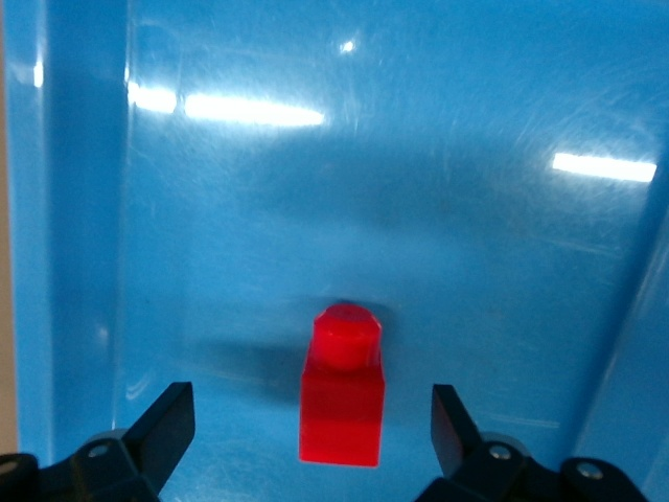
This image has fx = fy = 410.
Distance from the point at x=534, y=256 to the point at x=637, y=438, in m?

Around 0.085 m, point to point.

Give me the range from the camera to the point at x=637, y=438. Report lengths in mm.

The depth is 164 mm.

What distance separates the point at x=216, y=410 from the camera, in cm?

About 19.0 cm.

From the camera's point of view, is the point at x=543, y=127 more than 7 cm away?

yes

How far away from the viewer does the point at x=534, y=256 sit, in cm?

It's roughly 16.5 cm from the lens.

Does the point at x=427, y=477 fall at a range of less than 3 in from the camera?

no

